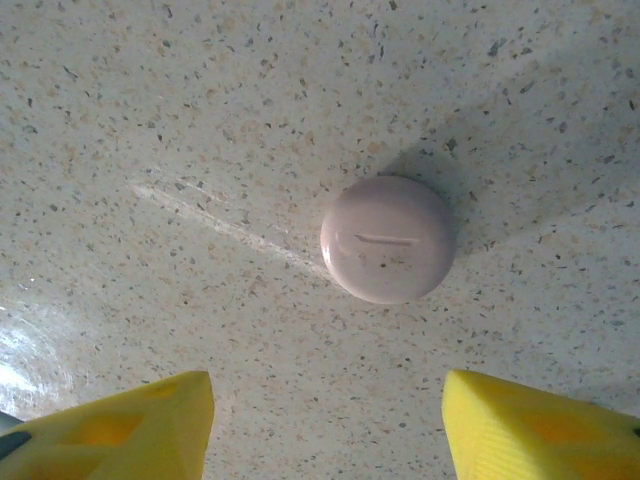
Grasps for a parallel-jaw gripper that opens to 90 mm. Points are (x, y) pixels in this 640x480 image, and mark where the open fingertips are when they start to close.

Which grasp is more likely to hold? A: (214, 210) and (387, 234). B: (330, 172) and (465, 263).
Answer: B

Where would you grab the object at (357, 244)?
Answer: [[299, 222], [485, 244]]

